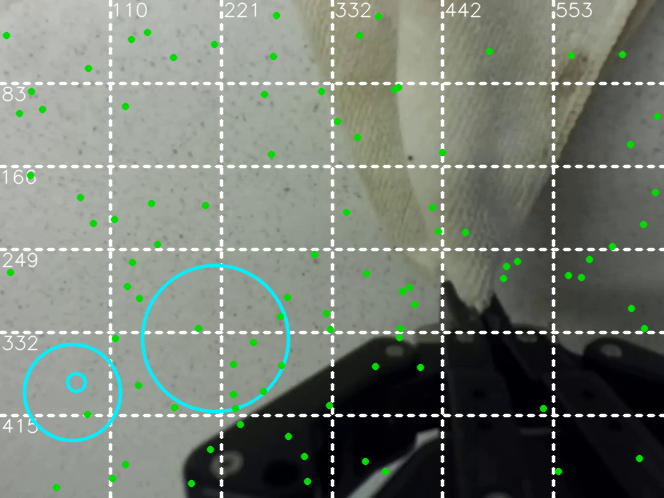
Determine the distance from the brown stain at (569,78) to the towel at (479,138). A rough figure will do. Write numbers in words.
three centimetres
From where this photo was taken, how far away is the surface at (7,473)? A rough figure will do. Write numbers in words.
thirty-four centimetres
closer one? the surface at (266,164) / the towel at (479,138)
the towel at (479,138)
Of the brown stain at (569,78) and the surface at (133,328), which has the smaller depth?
the brown stain at (569,78)
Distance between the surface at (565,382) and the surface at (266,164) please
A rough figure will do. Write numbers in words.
fifteen centimetres
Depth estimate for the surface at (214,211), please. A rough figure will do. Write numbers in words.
twenty-three centimetres
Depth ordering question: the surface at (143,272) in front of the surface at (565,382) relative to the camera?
no
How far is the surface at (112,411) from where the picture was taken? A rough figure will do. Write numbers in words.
twenty-nine centimetres
